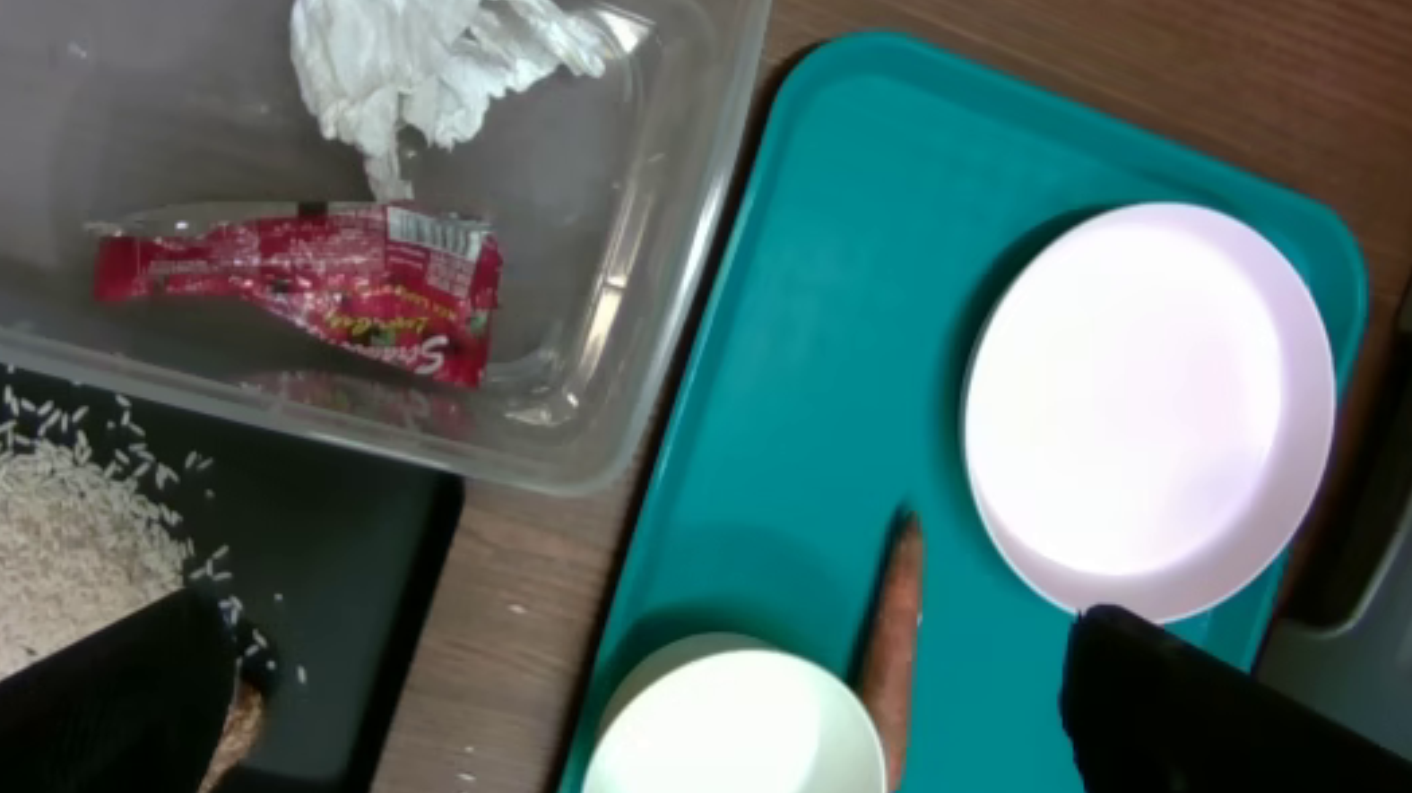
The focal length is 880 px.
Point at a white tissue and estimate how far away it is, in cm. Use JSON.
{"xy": [423, 33], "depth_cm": 28.7}
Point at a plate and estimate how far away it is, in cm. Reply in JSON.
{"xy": [1152, 377], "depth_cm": 40.0}
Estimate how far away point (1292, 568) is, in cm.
42.6
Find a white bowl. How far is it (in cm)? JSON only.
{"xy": [735, 729], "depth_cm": 37.2}
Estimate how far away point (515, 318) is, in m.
0.345
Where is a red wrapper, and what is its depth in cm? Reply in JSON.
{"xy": [369, 272], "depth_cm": 31.4}
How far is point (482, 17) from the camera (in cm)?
29.3
